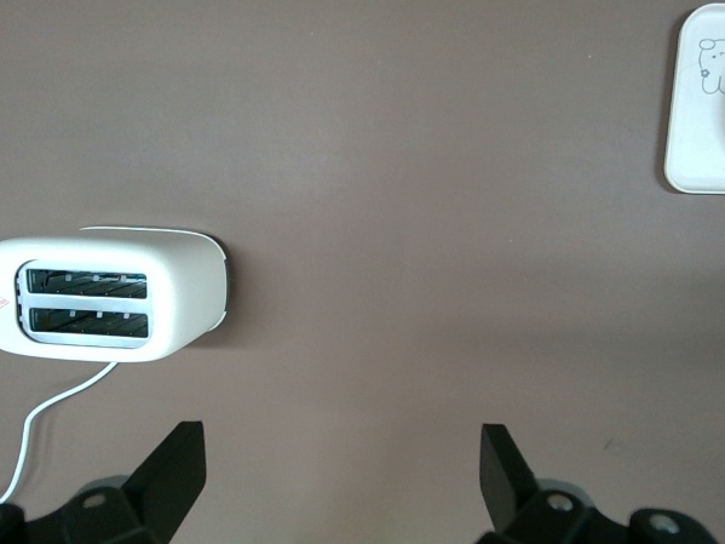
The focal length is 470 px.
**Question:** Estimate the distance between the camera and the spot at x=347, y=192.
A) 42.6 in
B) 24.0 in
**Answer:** B

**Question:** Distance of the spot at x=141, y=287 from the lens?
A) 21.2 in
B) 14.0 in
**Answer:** A

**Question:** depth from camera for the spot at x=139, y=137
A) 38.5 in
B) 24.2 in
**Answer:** B

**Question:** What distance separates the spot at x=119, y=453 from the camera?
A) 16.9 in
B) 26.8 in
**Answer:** B

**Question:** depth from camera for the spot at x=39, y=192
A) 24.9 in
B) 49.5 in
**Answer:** A

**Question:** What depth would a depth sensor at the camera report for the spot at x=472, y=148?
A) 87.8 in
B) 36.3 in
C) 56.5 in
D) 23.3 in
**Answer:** D

